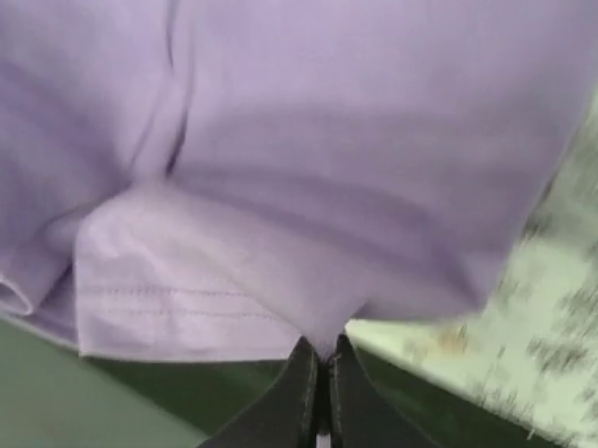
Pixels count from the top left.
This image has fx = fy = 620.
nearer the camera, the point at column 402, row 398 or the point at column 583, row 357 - The point at column 583, row 357
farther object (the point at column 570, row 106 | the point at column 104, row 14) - The point at column 104, row 14
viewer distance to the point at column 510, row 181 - 17.0 centimeters
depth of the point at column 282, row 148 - 20.3 centimeters
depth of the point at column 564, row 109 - 15.5 centimeters
